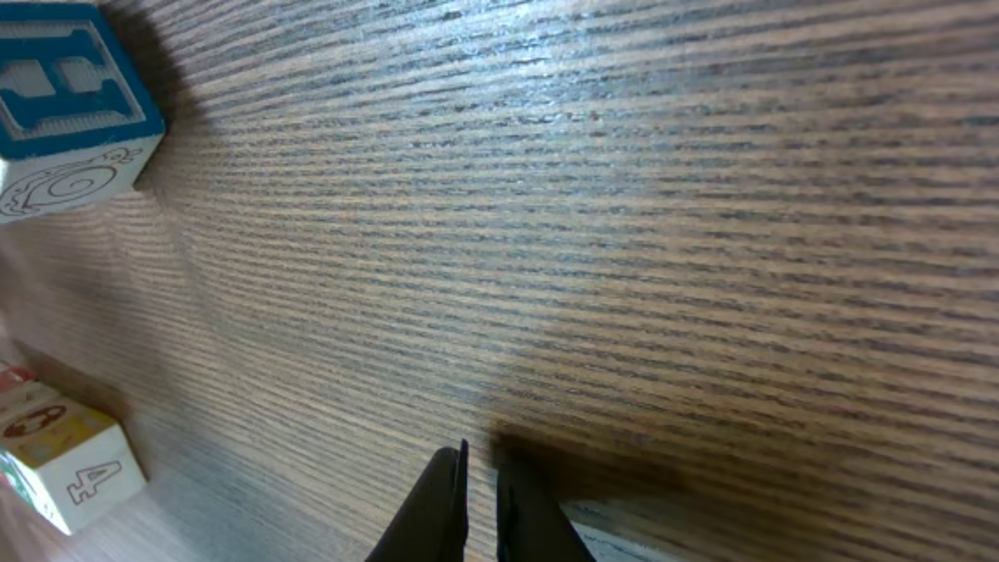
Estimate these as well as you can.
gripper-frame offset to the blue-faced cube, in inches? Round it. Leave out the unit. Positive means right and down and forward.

(-3, -2, 1)

